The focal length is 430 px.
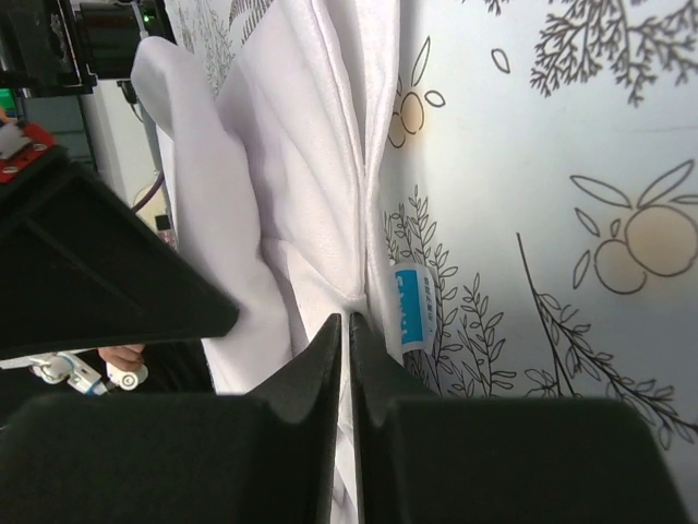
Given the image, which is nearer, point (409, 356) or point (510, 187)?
point (510, 187)

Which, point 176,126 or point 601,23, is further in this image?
point 176,126

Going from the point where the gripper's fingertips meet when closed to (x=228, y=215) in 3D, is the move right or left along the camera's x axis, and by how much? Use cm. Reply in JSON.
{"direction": "left", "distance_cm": 4.8}

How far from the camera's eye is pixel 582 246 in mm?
71

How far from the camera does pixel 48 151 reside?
0.127 meters

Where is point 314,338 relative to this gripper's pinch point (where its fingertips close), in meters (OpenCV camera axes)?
(-0.008, 0.000, -0.033)

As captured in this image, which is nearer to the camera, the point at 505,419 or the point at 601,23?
the point at 505,419

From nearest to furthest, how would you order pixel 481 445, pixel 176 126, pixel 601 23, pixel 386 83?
pixel 481 445
pixel 601 23
pixel 386 83
pixel 176 126

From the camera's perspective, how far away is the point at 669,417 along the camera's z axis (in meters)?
0.033

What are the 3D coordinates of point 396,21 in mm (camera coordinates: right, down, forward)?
(11, -56, 98)

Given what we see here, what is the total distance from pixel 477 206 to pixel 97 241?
124 millimetres

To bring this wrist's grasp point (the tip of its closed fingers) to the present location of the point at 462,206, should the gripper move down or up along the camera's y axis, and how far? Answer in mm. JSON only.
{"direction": "up", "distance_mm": 32}

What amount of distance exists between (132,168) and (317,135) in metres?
2.217

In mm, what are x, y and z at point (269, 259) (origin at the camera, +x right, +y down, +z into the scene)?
(-37, -4, 200)

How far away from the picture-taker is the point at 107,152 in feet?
6.612

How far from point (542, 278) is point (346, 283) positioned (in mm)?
72

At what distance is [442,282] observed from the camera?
0.106 metres

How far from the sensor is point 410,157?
10.6 cm

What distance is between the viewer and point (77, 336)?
143mm

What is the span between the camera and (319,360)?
101mm

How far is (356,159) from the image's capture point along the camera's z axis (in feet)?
0.399

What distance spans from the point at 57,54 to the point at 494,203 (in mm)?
402

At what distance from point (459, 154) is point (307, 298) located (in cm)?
9.6

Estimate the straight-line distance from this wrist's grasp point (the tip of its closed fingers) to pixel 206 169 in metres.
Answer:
0.082

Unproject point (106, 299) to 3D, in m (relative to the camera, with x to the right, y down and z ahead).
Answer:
(-0.084, 0.011, 0.147)

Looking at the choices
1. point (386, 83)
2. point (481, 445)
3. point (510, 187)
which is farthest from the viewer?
point (386, 83)
